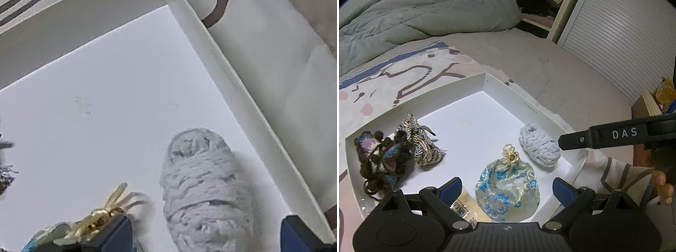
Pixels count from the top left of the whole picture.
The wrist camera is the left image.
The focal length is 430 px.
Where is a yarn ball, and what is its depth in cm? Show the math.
Position in the image: (207, 202)
Opposite edges: (165, 220), (250, 184)
Size in the image = √((250 − 165)² + (220 − 184)²) = 92 px
Real size ≈ 4.8 cm
Depth = focal length × real size ÷ size in the image = 430 × 4.8 ÷ 92 = 22.4 cm
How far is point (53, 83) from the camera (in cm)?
33.1
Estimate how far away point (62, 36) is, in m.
0.34
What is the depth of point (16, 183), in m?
0.29
